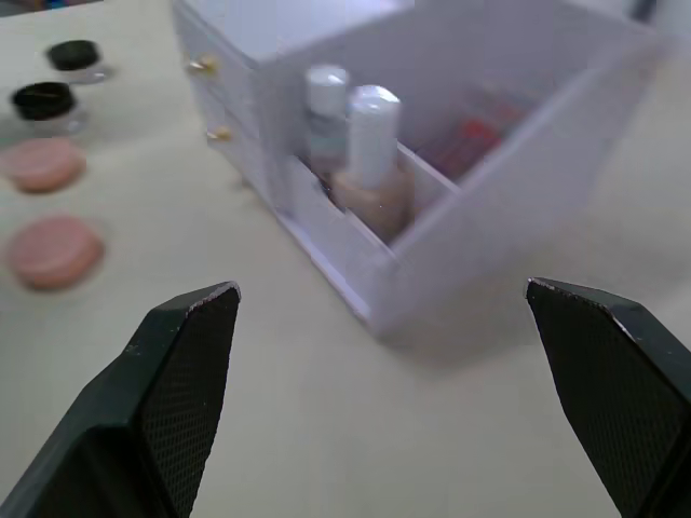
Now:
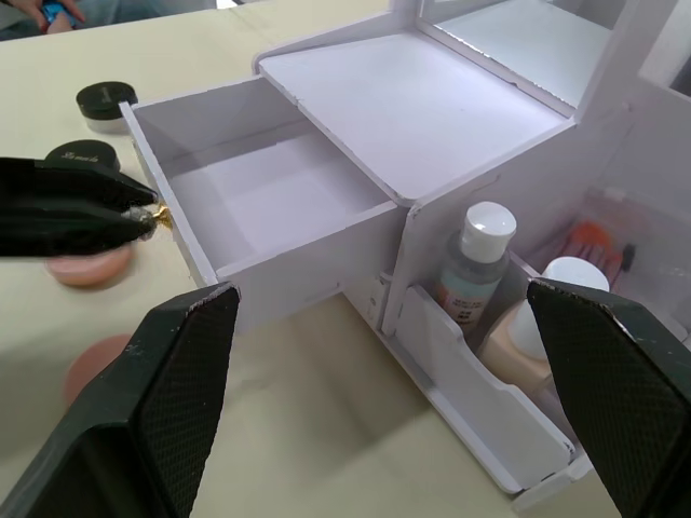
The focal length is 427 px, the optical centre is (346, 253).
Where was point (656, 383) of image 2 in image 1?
on the gripper
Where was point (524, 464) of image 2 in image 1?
[360, 278]
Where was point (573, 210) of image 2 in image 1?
[458, 109]
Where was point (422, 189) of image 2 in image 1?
[268, 53]
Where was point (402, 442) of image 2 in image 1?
[285, 291]
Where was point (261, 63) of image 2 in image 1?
out of view
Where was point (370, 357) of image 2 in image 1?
[271, 233]
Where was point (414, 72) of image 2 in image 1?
out of view
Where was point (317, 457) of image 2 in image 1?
hidden
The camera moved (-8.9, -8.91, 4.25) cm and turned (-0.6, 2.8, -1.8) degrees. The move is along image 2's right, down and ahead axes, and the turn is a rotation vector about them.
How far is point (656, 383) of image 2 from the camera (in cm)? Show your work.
Same point in image 1: it moves with the camera, so can't triangulate
Depth ~ 6.1 cm
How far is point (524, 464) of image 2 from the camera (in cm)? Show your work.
Same point in image 1: (360, 278)
Lens distortion: small
With the camera's turn undone = (360, 278) rotated by (0.6, -2.8, 1.8) degrees = (338, 274)
Parallax in y = 274 - 464 = -190 px
Pixels from centre = 274 - 253 = 21 px
Depth = (focal length * move down - pixels from centre * move ahead) / parallax = (427 * (-8.91) - 21 * 4.25) / (-190) = (-3804.57 - 89.25) / (-190) = -3893.82 / (-190) = 20.5 cm
